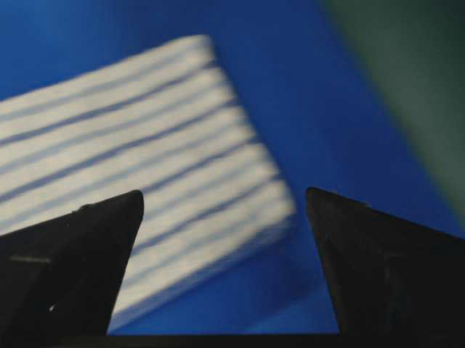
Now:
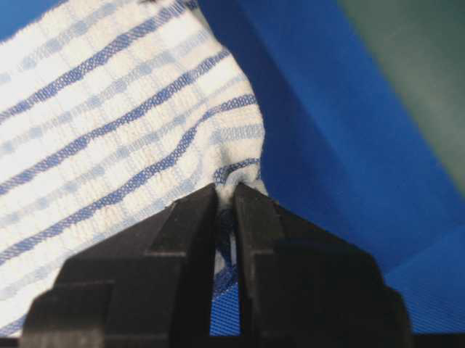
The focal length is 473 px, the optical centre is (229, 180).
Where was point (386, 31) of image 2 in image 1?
[394, 59]
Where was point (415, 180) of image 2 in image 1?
[419, 181]
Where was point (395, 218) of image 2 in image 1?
[402, 212]
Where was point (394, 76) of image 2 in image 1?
[401, 96]
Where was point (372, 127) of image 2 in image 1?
[382, 137]
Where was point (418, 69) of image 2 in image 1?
[421, 91]
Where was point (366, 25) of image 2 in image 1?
[377, 54]
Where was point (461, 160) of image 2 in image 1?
[457, 166]
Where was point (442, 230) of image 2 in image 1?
[442, 224]
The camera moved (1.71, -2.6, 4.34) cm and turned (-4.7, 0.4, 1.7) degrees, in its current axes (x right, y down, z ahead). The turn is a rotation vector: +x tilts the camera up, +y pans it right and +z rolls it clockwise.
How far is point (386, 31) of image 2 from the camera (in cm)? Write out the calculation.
Same point in image 1: (394, 59)
Lens distortion: small
With the camera's turn undone = (394, 59) rotated by (4.7, -0.4, -1.7) degrees = (390, 12)
Disparity in y = 12 − 31 = -19 px
Pixels from centre = 12 − 180 = -168 px
Depth = (focal length × move down − pixels from centre × move ahead) / disparity = (473 × (-2.6) − (-168) × 4.34) / (-19) = (-1229.8 − (-729.12)) / (-19) = -500.68 / (-19) = 26.4 cm
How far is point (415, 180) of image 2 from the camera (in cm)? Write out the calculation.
Same point in image 1: (419, 181)
Lens distortion: small
With the camera's turn undone = (419, 181) rotated by (4.7, -0.4, -1.7) degrees = (415, 137)
Disparity in y = 137 − 180 = -43 px
Pixels from centre = 137 − 180 = -43 px
Depth = (focal length × move down − pixels from centre × move ahead) / disparity = (473 × (-2.6) − (-43) × 4.34) / (-43) = (-1229.8 − (-186.62)) / (-43) = -1043.18 / (-43) = 24.3 cm
